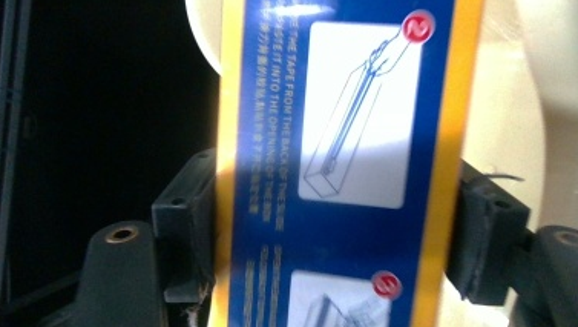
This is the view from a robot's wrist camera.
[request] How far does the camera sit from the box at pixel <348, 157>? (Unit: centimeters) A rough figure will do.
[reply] Approximately 8 centimeters.
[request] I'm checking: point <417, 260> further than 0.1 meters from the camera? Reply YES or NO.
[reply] NO
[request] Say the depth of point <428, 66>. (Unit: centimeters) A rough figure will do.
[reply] I'd say 7 centimeters.
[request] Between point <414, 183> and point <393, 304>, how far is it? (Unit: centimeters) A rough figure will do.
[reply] About 3 centimeters.
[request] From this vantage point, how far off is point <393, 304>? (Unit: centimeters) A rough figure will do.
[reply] Around 8 centimeters.
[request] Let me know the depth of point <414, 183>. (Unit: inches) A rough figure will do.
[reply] Estimated at 3 inches.
